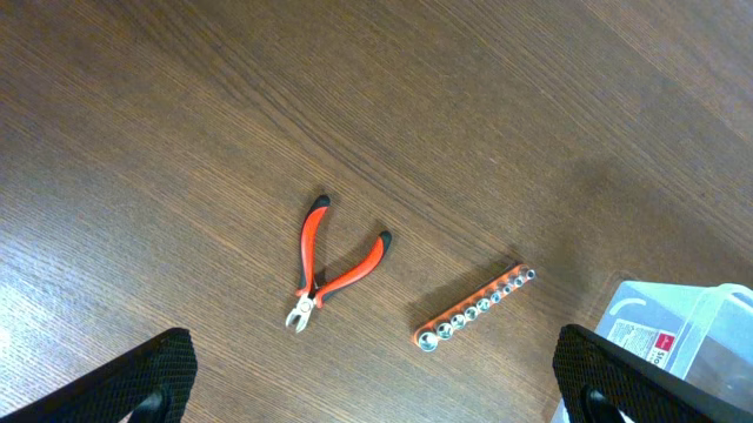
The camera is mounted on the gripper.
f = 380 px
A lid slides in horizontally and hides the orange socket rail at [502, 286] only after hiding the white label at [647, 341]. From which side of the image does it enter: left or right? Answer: right
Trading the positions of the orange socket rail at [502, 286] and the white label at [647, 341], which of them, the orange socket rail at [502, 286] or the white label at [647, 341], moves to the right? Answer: the orange socket rail
